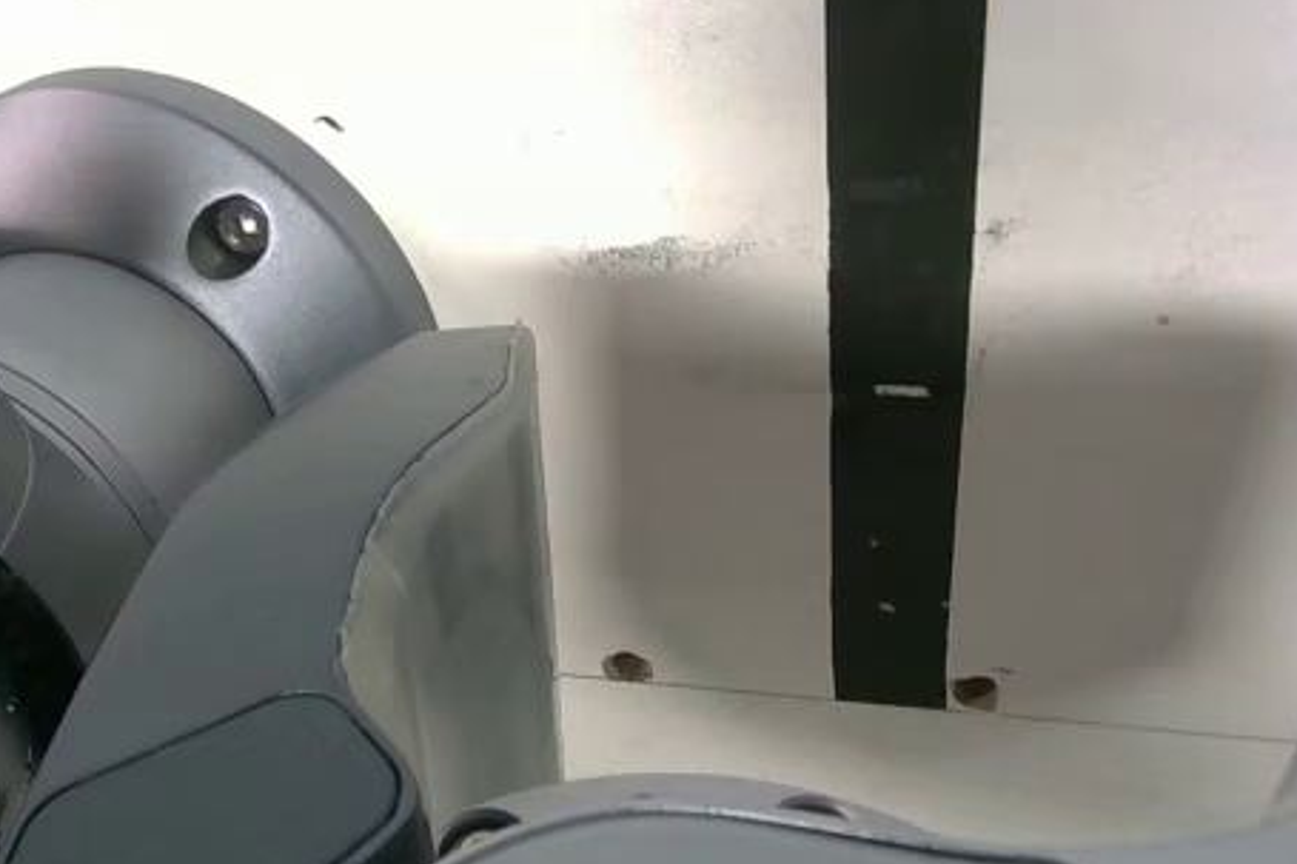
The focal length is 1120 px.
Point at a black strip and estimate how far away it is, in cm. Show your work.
Pixel: (902, 238)
Edges: (830, 241), (972, 249)
Apparent size = sqrt((972 - 830)^2 + (249 - 241)^2) = 142 px
Real size ≈ 2.0 cm
Depth = focal length * real size / apparent size = 1120 * 2.0 / 142 = 15.8 cm
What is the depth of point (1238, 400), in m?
0.16
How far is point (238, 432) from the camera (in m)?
0.17
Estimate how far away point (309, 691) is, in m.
0.07
